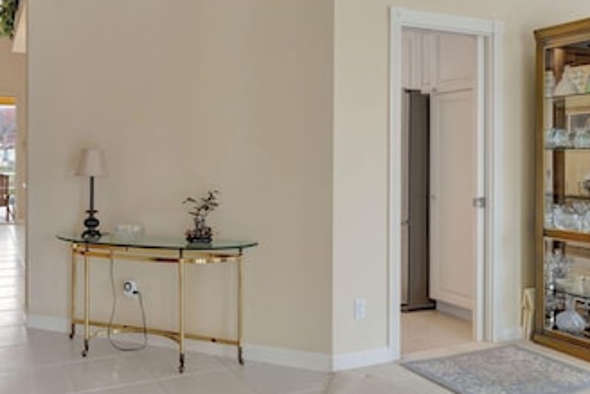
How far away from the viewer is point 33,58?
3815 millimetres

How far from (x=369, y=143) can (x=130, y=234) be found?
1711 millimetres

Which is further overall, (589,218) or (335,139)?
(589,218)

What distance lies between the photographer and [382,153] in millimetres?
3657

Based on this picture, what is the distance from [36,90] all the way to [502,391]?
11.9 ft

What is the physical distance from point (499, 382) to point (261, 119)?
6.91ft

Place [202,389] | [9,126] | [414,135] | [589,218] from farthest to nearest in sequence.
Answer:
[9,126] > [414,135] > [589,218] > [202,389]

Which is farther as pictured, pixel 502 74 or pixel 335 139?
pixel 502 74

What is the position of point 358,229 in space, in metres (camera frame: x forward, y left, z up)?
(3.60, -0.38, -0.20)

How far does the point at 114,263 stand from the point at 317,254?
4.85ft

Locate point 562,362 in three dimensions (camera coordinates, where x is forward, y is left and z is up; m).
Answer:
(3.93, -1.68, -1.05)

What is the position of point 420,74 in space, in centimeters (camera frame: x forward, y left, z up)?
(505, -108, 111)

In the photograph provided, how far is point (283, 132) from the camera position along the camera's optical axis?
3531 mm

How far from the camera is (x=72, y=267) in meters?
3.74

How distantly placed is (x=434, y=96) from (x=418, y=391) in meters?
2.63

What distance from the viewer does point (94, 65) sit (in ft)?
12.3

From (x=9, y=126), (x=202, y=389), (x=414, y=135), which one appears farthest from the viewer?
(x=9, y=126)

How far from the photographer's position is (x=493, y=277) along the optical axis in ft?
13.8

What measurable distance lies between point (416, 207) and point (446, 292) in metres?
0.75

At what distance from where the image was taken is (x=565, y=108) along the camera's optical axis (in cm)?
420

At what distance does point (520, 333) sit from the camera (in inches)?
172

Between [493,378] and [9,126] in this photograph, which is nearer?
[493,378]

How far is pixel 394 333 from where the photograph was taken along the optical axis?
3773 mm
